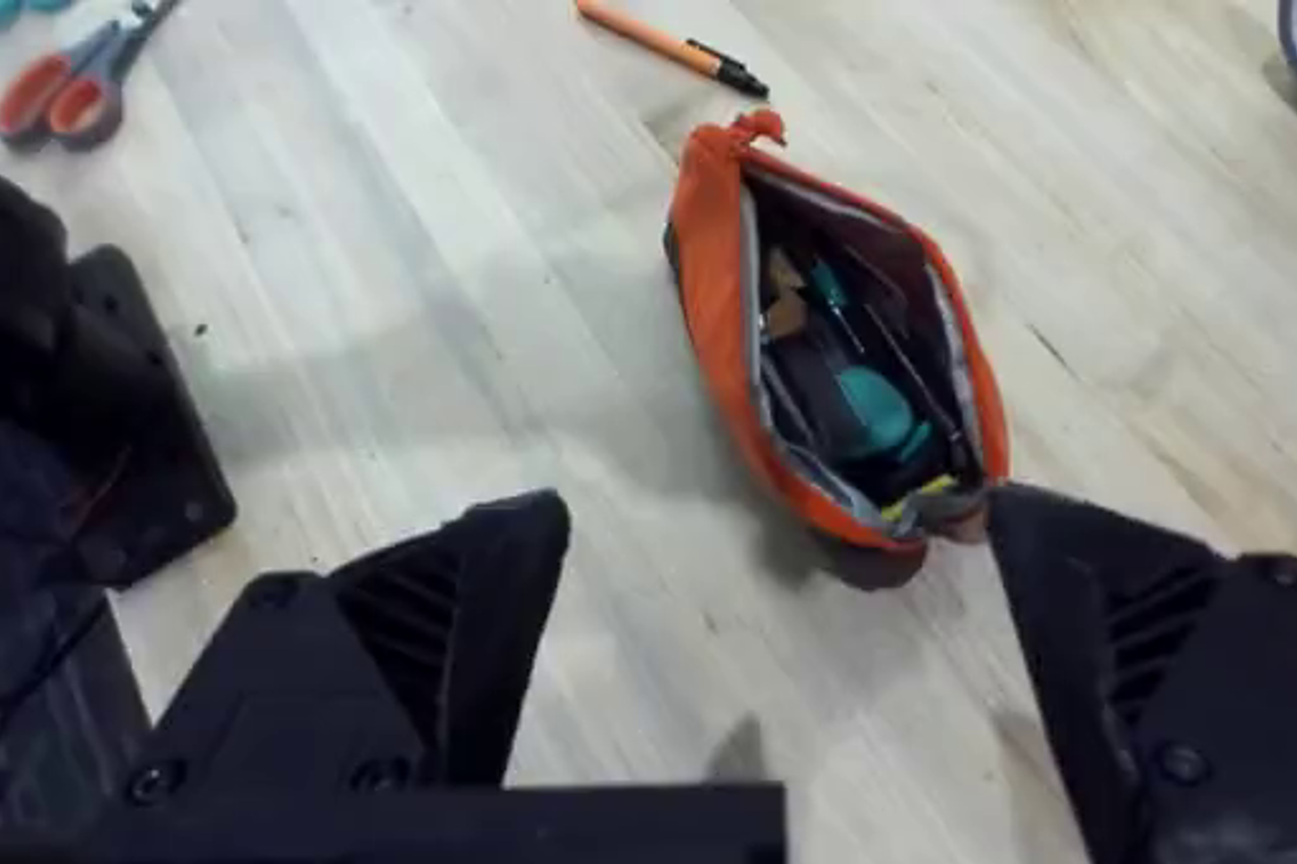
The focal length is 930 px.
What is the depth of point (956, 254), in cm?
48.0
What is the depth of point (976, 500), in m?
0.38
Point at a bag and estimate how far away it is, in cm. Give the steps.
Pixel: (829, 328)
Edge pixels: (748, 114), (916, 552)
Span in the image = sqrt((916 - 748)**2 + (552 - 114)**2) = 469 px
True span ~ 21.0 cm
Distance from the camera = focal length * true span / span in the image = 930 * 21.0 / 469 = 41.6 cm
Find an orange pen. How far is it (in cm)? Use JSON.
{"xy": [690, 51], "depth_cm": 54.1}
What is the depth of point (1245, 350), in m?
0.44
